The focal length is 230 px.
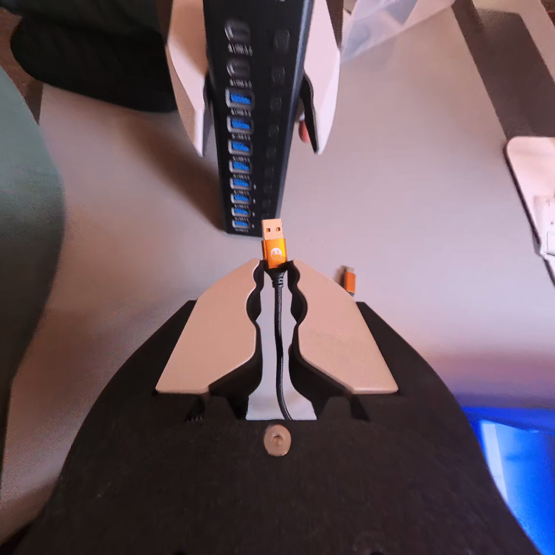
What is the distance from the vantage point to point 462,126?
31.2 cm

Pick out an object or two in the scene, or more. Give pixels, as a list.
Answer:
- black braided cable (279, 345)

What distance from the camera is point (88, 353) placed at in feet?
0.623

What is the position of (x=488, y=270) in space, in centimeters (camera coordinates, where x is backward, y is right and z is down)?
(-26.2, 23.7, -0.7)

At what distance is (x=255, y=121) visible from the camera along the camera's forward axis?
142 mm

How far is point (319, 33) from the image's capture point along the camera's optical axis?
13.6 cm

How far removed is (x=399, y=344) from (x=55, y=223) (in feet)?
0.935

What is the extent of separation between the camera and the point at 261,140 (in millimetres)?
151

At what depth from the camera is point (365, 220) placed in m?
0.257

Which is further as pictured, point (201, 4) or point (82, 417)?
point (82, 417)

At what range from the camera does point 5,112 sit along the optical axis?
0.186 m

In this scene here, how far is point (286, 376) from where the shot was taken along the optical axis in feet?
0.678

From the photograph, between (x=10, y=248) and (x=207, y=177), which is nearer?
(x=10, y=248)

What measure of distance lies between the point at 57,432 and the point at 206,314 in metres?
0.192

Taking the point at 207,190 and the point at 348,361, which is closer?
the point at 348,361

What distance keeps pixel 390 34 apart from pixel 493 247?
12.89 inches

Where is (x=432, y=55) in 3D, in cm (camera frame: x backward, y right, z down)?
(-33.8, 22.5, -32.2)

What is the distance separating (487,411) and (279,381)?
17.8 centimetres
